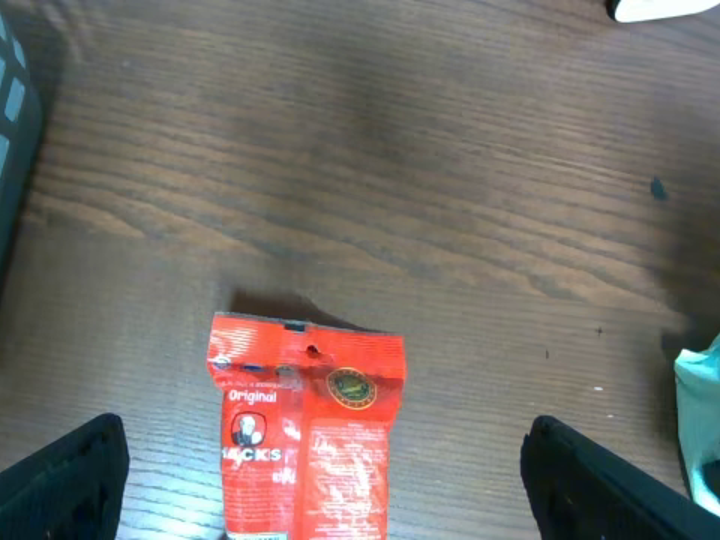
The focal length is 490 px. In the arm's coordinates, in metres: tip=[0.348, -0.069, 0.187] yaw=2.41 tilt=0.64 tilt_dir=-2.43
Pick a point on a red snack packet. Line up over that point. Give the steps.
Red snack packet: at (309, 380)
Spot straight below the gripper: (289, 390)
Gap right in the picture ~ 0.010 m
Gap up in the picture ~ 0.005 m
Picture right, in the arm's axes = (cos(yaw), sin(yaw)) = (cos(2.41), sin(2.41)) = (-0.744, 0.668)
Picture up, in the arm's axes = (-sin(yaw), cos(yaw)) = (-0.668, -0.744)
Move = gap right * picture right + gap up * picture up = 0.010 * (-0.744, 0.668) + 0.005 * (-0.668, -0.744) = (-0.011, 0.003) m
New position = tip + move = (0.348, -0.069) + (-0.011, 0.003) = (0.337, -0.066) m
Distance to move = sqrt((-0.011)**2 + 0.003**2) = 0.011 m
Lined up to begin with (within 0.02 m)? 0.011 < 0.02, so yes
